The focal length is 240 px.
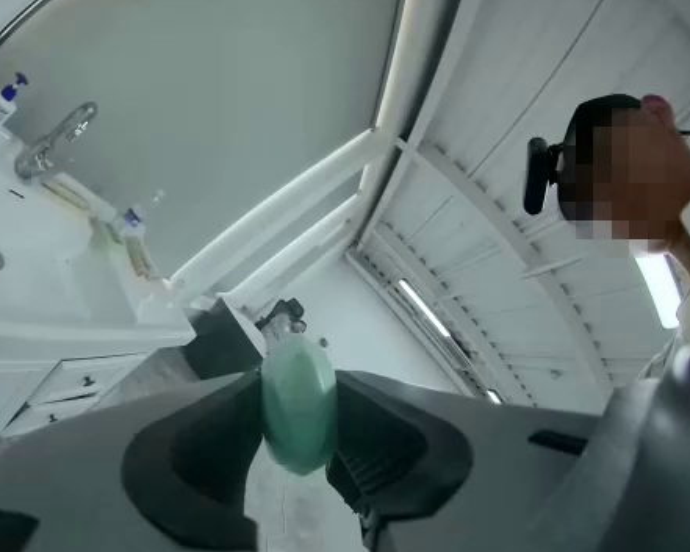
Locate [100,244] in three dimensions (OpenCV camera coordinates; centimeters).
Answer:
(-67.3, -7.9, 44.3)

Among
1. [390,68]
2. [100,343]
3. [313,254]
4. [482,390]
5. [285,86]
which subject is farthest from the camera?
[482,390]

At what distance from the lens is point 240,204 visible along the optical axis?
1416 millimetres

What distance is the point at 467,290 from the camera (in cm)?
305.9

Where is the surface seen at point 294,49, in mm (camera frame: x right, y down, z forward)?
(-169, -988, 758)

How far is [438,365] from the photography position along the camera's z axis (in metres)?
4.425

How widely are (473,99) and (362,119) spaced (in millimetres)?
823

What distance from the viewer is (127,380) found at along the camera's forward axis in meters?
0.998

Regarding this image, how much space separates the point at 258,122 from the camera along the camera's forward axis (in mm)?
983

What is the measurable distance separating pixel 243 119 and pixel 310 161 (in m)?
0.765

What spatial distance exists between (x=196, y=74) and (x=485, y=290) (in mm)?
3216

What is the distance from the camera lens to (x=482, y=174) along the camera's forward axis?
1776 mm

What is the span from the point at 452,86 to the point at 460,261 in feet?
6.274

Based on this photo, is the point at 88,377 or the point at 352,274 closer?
the point at 88,377

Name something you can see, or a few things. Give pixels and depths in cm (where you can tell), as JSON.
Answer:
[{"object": "soap", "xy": [298, 405], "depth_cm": 8.6}, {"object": "faucet", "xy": [50, 139]}]

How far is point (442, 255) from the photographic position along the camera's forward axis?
300.0 cm

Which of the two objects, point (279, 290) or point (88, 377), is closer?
point (88, 377)

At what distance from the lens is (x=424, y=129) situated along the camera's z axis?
1.639m
